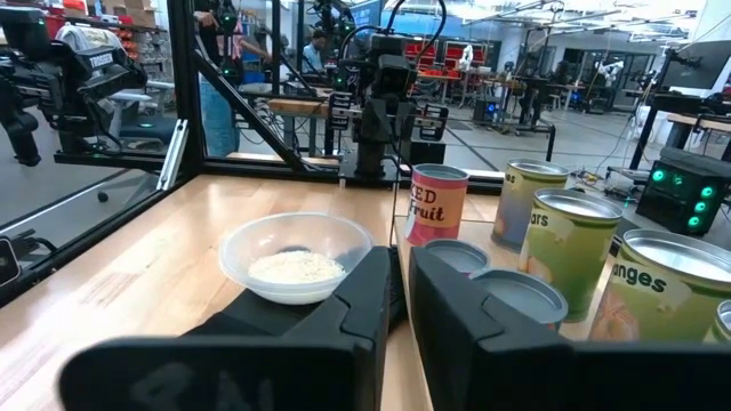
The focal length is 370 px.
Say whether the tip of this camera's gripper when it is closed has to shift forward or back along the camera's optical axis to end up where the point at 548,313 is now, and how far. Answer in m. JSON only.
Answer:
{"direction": "forward", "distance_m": 0.133}

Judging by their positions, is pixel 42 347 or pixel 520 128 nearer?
pixel 42 347

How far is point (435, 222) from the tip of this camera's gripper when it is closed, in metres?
0.315

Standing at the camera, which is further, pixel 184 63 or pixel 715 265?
pixel 184 63

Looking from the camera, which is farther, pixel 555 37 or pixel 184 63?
pixel 555 37

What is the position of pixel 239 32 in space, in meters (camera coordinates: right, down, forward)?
(-0.751, -1.039, 2.219)

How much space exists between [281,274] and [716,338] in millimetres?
333

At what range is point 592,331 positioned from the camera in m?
0.275

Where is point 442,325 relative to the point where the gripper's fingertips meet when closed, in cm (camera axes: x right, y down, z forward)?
(0.6, 0.6, -3.3)

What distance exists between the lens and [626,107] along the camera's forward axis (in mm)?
4955

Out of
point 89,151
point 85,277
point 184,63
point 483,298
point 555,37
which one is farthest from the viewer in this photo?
point 555,37

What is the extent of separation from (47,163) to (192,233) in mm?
487

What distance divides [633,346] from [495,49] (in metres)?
5.939

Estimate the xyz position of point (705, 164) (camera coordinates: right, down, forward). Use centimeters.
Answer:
(286.2, -33.3, 307.4)

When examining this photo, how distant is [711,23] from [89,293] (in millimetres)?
5473

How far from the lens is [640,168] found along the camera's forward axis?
3.739 metres

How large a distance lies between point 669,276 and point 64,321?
1.565 feet

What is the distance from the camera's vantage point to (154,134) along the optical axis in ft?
7.851

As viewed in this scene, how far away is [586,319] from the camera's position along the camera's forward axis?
325 mm

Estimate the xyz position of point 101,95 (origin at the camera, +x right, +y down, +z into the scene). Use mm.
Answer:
(-584, -243, 814)

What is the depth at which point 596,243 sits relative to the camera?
288 mm

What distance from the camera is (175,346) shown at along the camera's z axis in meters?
0.035

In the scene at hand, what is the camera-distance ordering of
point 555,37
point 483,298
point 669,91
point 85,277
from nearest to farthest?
point 483,298, point 85,277, point 669,91, point 555,37

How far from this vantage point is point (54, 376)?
28.2 centimetres

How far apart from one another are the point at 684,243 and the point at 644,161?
450.7 cm

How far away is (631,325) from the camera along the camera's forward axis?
9.33 inches

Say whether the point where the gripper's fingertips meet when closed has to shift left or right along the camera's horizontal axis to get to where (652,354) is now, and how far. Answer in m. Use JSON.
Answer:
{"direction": "right", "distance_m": 0.017}
